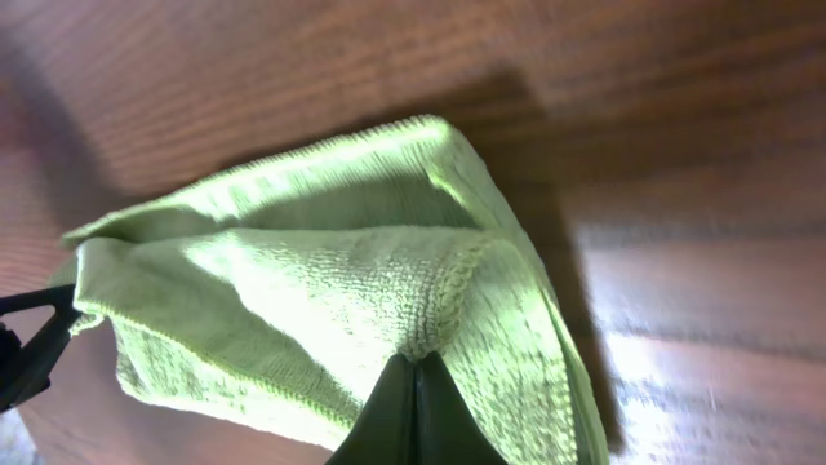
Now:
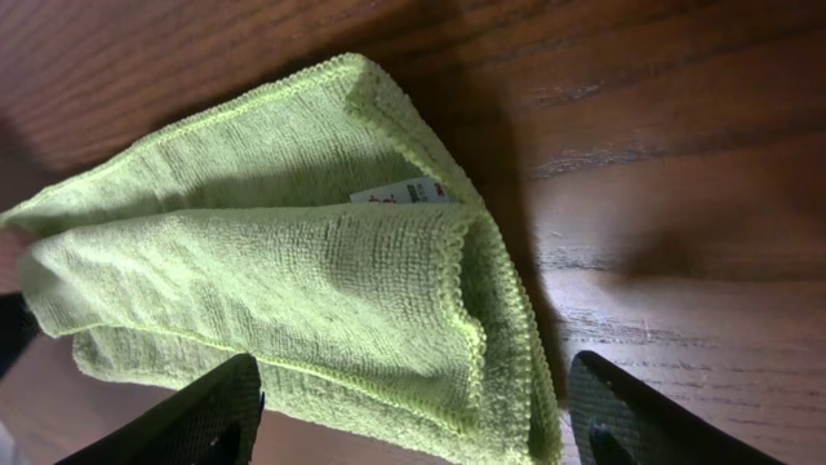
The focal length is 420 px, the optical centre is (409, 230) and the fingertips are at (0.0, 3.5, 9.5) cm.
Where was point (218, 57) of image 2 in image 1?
[294, 110]
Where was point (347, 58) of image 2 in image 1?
[430, 122]
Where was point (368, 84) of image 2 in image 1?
[449, 150]
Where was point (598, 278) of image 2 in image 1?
[663, 344]
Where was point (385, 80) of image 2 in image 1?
[465, 146]
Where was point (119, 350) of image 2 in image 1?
[155, 378]
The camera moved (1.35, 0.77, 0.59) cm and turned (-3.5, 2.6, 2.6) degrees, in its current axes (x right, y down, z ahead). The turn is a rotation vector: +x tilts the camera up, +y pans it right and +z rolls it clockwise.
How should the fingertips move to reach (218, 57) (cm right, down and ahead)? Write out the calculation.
Same point in image 1: (294, 110)
Lens distortion: small
Corrected for the turn = (294, 110) rotated by (3.5, -2.6, -2.6) degrees = (265, 86)
Disparity in x = 265 − 218 = 47 px
Pixels from centre = 265 − 409 = -144 px
Depth = (focal length × move right − pixels from centre × move ahead) ÷ disparity = (420 × 1.35 − (-144) × 0.59) ÷ 47 = (567 − (-84.96)) ÷ 47 = 651.96 ÷ 47 = 13.9 cm
Right of the camera = (x − centre x) × depth ÷ focal length = (218 − 409) × 13.9 ÷ 420 = -6.3 cm
Down from the camera = (y − centre y) × depth ÷ focal length = (57 − 230) × 13.9 ÷ 420 = -5.7 cm
From the fingertips = (right, down, depth) − fingertips = (-6.3, -5.7, 13.9) − (0.0, 3.5, 9.5) = (-6.3, -9.2, 4.4) cm
Would the fingertips close on that exact spot? no
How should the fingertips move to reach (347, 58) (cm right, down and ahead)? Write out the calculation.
Same point in image 1: (430, 122)
Lens distortion: small
Corrected for the turn = (430, 122) rotated by (3.5, -2.6, -2.6) degrees = (406, 94)
Disparity in x = 406 − 347 = 59 px
Pixels from centre = 406 − 409 = -3 px
Depth = (focal length × move right − pixels from centre × move ahead) ÷ disparity = (420 × 1.35 − (-3) × 0.59) ÷ 59 = (567 − (-1.77)) ÷ 59 = 568.77 ÷ 59 = 9.6 cm
Right of the camera = (x − centre x) × depth ÷ focal length = (347 − 409) × 9.6 ÷ 420 = -1.4 cm
Down from the camera = (y − centre y) × depth ÷ focal length = (58 − 230) × 9.6 ÷ 420 = -3.9 cm
From the fingertips = (right, down, depth) − fingertips = (-1.4, -3.9, 9.6) − (0.0, 3.5, 9.5) = (-1.4, -7.4, 0.1) cm
Would the fingertips close on that exact spot? no
